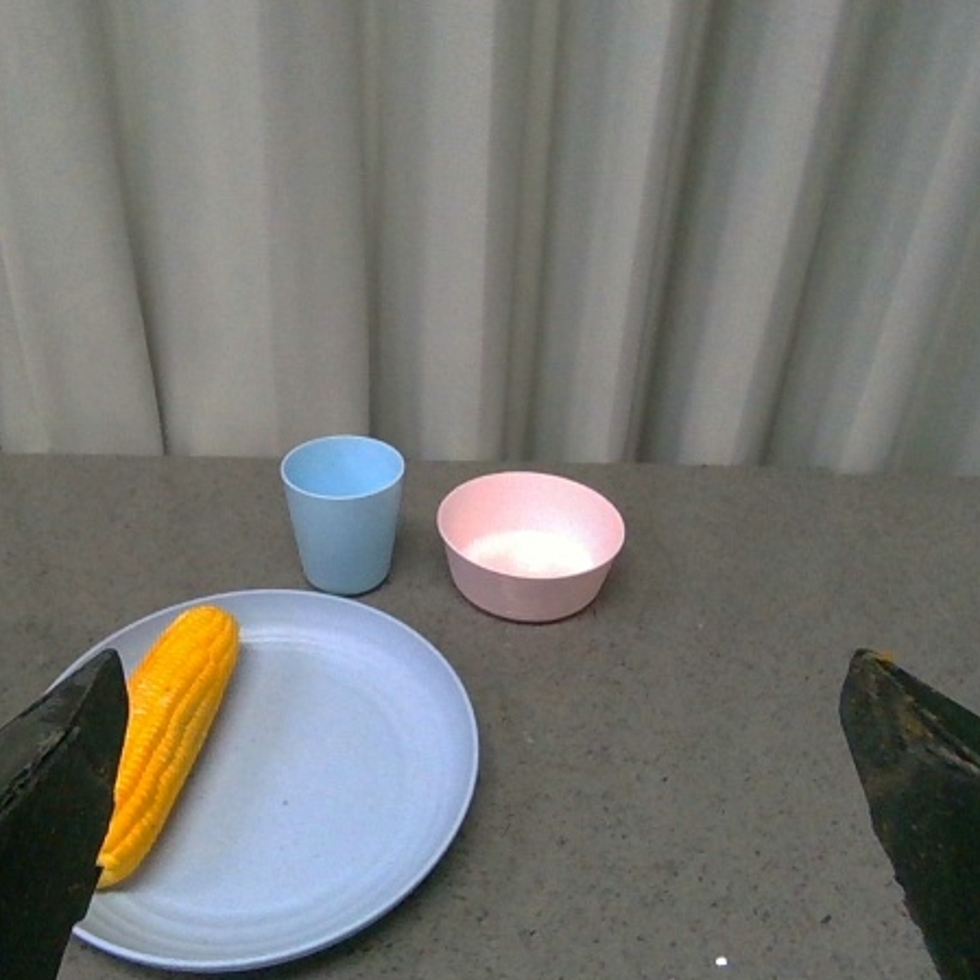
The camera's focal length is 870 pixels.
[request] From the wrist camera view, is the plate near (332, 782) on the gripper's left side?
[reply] Yes
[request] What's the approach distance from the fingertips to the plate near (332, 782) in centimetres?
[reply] 21.9
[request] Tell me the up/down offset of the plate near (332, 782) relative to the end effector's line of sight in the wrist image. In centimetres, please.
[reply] 27.5 down
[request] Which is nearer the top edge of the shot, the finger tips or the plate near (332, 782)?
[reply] The finger tips
